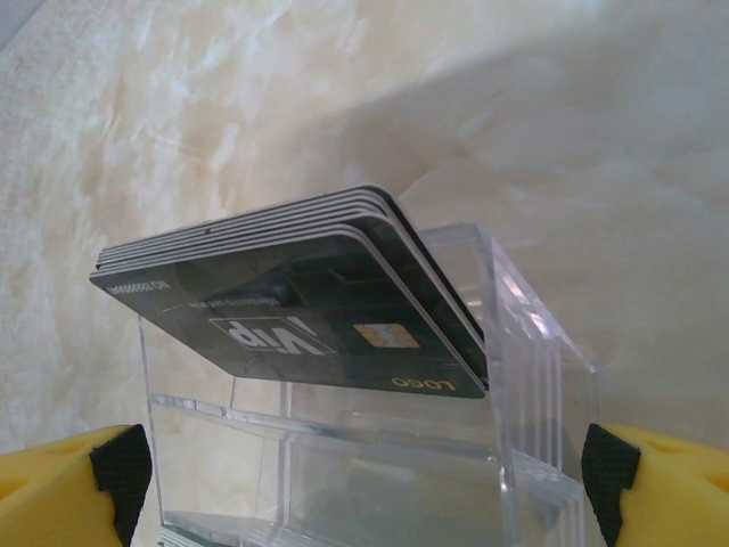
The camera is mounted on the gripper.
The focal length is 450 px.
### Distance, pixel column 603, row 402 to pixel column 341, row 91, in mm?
My estimate is 138 millimetres.

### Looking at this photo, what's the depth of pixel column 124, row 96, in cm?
About 29.2 centimetres.

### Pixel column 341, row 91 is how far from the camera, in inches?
6.8 inches.

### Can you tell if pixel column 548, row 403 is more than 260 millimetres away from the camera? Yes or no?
No.

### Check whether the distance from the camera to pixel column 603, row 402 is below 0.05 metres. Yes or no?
No.

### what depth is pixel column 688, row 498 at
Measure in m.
Its depth is about 0.065 metres.

